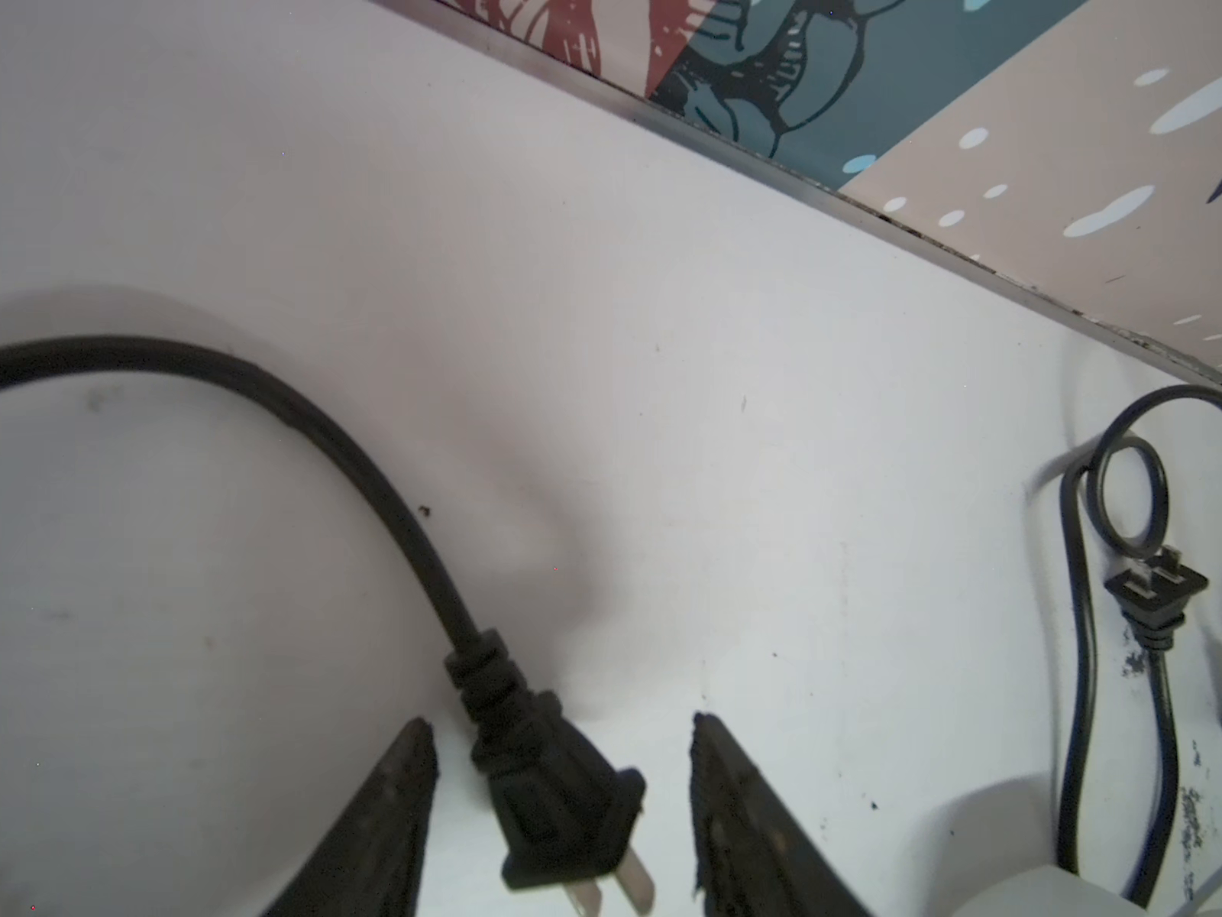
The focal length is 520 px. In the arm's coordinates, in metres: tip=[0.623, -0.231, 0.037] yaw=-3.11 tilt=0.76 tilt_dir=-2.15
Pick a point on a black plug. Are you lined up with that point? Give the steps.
Black plug: at (561, 801)
Spot straight below the gripper: (561, 739)
Gap right in the image ≈ -0.004 m
Gap up in the image ≈ -0.007 m
Image right, in the arm's axes = (cos(yaw), sin(yaw)) = (cos(-3.11), sin(-3.11)) = (-1.000, -0.032)
Image up, in the arm's axes = (-sin(yaw), cos(yaw)) = (0.032, -1.000)
Move = gap right × image right + gap up × image up = -0.004 × (-1.000, -0.032) + (-0.007) × (0.032, -1.000) = (0.004, 0.007) m
Goal = tip + move = (0.623, -0.231) + (0.004, 0.007) = (0.627, -0.224) m
Length of the move = √(0.004² + 0.007²) = 0.008 m
Lined up (within 0.02 m)? 0.008 < 0.02, so yes
